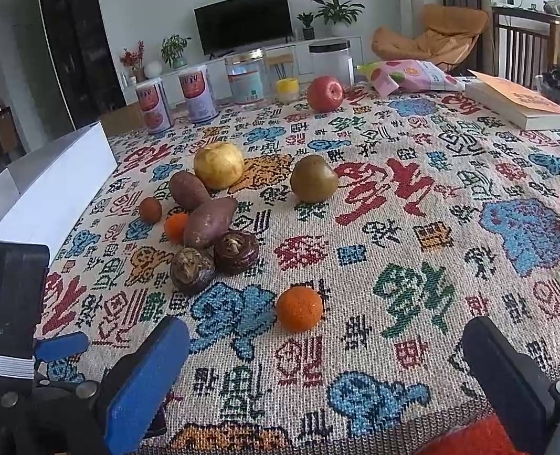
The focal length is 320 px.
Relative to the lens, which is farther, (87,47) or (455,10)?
(87,47)

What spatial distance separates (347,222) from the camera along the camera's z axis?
1.003 feet

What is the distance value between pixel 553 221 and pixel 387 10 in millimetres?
3090

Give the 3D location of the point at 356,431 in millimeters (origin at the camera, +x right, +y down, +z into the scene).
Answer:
(40, 118, 156)

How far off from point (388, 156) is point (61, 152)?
498 millimetres

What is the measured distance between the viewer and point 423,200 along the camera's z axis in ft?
1.01

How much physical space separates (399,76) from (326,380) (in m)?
0.58

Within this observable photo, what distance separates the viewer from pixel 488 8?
64.52 inches

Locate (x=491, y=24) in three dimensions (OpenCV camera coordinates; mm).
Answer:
(1515, -1538, 1672)

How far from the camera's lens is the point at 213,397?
193mm

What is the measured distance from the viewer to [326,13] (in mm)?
2475

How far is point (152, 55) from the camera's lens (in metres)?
2.80

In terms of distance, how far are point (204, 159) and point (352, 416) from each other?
31.9 cm

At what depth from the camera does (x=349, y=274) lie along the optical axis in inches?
10.01

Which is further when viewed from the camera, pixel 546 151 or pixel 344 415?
pixel 546 151

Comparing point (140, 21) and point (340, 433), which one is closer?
point (340, 433)

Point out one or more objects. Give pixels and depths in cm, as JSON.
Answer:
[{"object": "red apple", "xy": [325, 93], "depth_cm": 52.9}, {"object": "book", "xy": [524, 103], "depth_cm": 38.5}]

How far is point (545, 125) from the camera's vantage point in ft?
1.23
